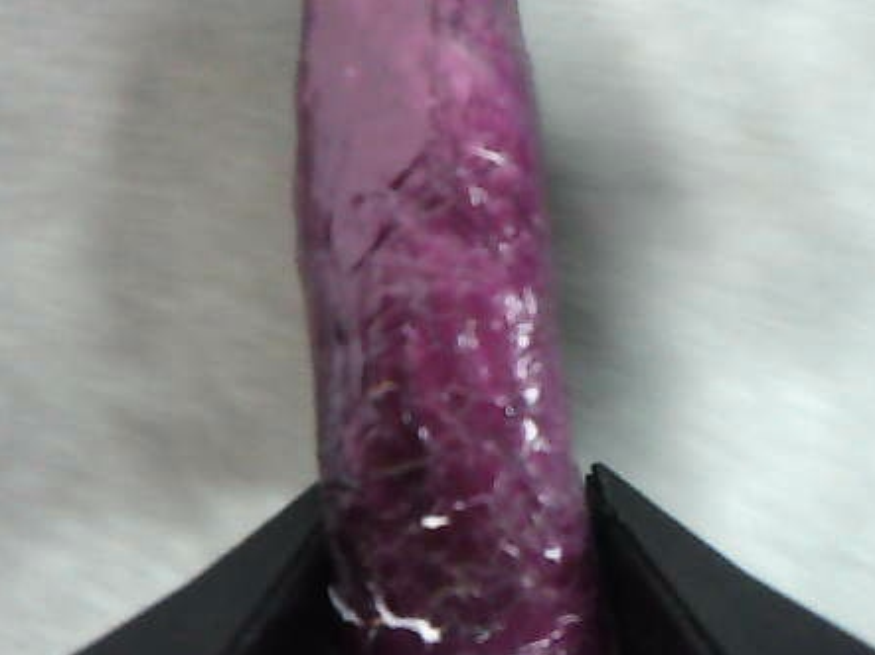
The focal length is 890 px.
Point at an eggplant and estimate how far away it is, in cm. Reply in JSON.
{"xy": [429, 334], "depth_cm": 9.1}
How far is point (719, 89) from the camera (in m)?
0.143
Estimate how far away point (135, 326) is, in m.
0.137
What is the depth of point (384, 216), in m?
0.092
